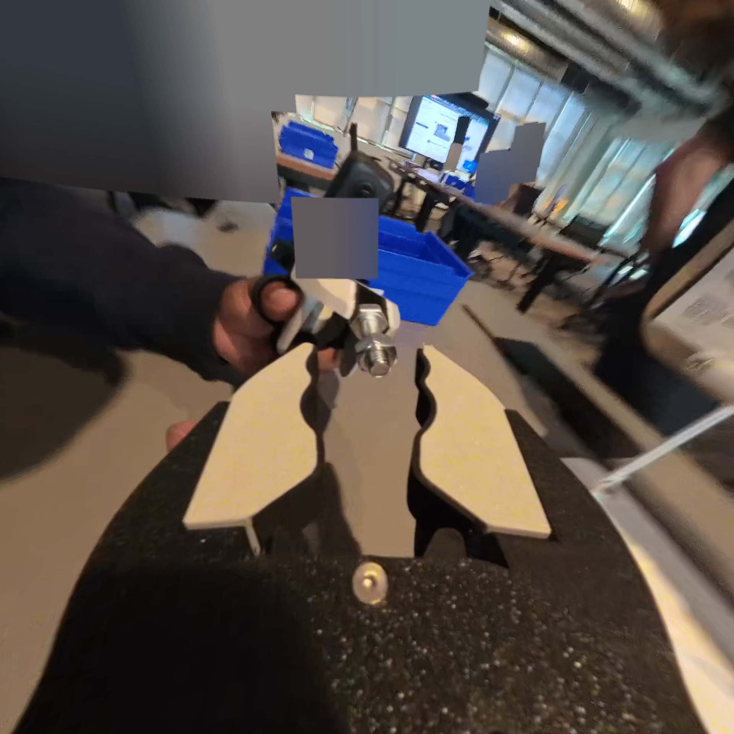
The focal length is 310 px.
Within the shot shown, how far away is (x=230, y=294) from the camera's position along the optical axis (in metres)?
0.234

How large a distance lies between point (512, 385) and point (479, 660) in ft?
1.462

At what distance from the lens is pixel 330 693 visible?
1.55 inches

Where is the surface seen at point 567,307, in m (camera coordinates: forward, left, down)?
(3.884, -2.534, -0.745)

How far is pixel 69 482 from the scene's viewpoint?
0.192 m

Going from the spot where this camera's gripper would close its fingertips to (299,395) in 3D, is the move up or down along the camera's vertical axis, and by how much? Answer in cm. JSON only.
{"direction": "down", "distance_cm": 1.7}

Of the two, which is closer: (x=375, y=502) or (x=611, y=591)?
(x=611, y=591)

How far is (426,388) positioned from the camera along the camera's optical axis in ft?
0.331

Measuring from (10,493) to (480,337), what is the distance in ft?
1.828

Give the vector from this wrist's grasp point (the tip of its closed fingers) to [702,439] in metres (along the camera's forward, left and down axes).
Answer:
(1.812, -2.128, 0.468)

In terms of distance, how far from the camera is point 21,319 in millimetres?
273

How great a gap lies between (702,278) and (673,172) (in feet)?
2.511

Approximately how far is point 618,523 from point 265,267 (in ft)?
1.596

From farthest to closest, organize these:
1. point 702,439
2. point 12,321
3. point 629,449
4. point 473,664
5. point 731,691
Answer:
point 702,439 → point 629,449 → point 12,321 → point 731,691 → point 473,664

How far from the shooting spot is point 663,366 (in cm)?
84.6

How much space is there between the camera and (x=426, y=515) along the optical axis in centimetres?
7.3

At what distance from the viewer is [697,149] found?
2.316ft

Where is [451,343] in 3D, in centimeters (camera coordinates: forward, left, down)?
(48.8, -13.4, -3.7)

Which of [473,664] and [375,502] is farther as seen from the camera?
[375,502]

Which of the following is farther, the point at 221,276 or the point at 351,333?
the point at 221,276

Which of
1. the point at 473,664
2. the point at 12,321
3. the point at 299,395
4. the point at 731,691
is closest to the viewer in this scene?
the point at 473,664

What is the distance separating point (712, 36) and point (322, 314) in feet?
21.797

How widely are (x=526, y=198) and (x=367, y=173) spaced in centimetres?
420.2

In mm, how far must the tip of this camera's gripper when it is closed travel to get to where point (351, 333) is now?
67

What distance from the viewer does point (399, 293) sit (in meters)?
0.461

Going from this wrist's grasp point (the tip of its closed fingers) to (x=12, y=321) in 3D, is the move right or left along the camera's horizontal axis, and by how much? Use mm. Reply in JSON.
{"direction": "left", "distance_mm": 312}

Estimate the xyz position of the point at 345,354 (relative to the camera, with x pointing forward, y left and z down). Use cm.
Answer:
(21.2, 1.5, -0.8)
